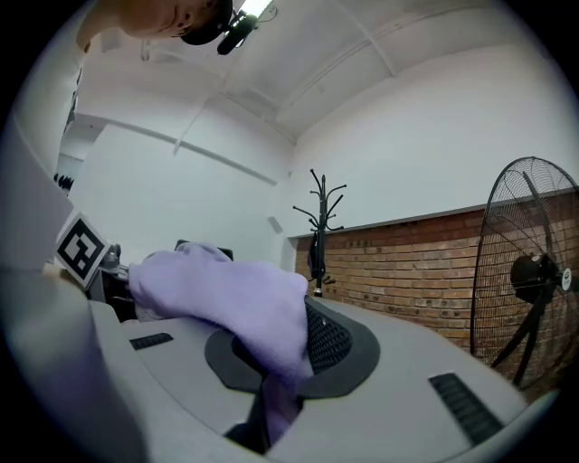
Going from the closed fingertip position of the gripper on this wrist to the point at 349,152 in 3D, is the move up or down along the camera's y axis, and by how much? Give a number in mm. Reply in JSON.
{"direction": "up", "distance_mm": 791}

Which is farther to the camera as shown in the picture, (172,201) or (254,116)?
(254,116)

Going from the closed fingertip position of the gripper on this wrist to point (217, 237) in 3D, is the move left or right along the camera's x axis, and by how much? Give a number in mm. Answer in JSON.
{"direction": "left", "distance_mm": 757}

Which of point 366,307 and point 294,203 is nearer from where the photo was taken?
point 366,307

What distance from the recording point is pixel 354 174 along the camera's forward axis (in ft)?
3.51

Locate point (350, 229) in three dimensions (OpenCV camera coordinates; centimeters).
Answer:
(45.5, 0.2, 104.9)

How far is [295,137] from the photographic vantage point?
2.05 meters

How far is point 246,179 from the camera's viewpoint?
1547mm

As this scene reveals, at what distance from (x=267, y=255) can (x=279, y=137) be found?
1.79 metres

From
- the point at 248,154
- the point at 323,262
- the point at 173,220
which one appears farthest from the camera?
the point at 248,154

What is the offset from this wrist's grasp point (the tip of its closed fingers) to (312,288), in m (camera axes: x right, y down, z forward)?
(0.194, 0.547, 1.186)

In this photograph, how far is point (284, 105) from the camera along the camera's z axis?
156.2 centimetres

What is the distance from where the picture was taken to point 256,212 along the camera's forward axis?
1575 millimetres

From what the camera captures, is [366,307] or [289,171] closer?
[366,307]

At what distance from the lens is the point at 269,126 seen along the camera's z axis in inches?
71.56

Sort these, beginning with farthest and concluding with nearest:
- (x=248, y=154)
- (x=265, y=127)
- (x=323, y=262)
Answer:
(x=265, y=127), (x=248, y=154), (x=323, y=262)

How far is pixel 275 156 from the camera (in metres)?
1.79

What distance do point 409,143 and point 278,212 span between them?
1.44 meters

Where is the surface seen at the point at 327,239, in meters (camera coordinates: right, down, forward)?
(0.329, 0.101, 1.327)

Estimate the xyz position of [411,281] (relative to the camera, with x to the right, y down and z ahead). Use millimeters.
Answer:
(745, 335, 677)

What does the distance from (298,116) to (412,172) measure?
1812 mm

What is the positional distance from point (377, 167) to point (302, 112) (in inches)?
60.24

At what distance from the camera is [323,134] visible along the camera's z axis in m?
1.56

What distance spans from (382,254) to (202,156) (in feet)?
6.39

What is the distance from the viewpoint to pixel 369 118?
1030mm

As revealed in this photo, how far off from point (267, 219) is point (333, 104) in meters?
1.83

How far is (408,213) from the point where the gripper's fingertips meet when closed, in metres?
0.92
